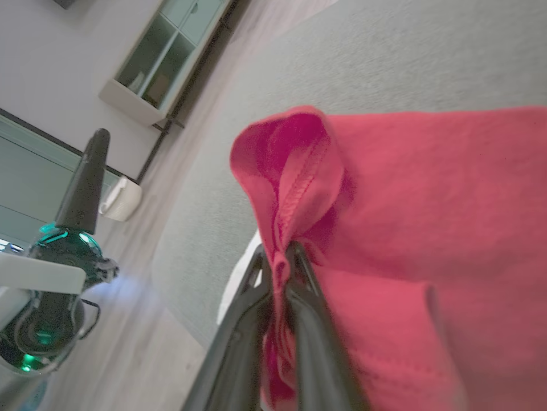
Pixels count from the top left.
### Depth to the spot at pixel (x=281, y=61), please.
about 18.1 inches

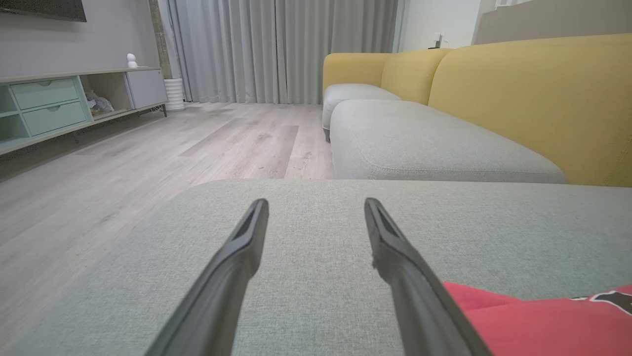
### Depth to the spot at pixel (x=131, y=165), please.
about 54.8 inches

